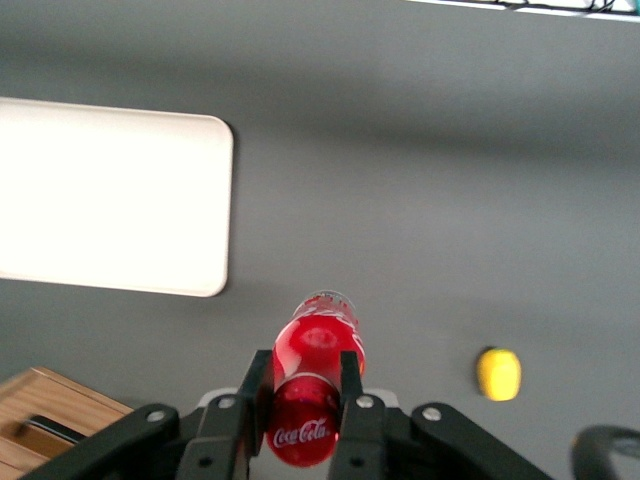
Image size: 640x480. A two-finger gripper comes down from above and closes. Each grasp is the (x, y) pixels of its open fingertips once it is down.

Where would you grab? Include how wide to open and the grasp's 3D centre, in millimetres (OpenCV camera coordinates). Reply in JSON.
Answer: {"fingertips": [[467, 376], [523, 365]], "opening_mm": 87, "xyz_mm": [261, 200, 586]}

